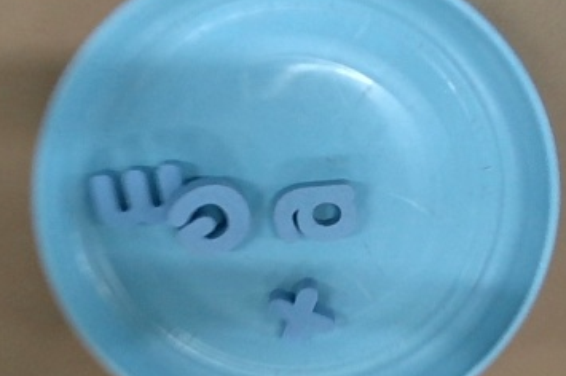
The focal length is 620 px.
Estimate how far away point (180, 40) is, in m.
0.233
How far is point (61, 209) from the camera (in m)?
0.242
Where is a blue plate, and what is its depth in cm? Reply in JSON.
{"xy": [273, 67], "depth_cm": 23.9}
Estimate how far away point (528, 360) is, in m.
0.274
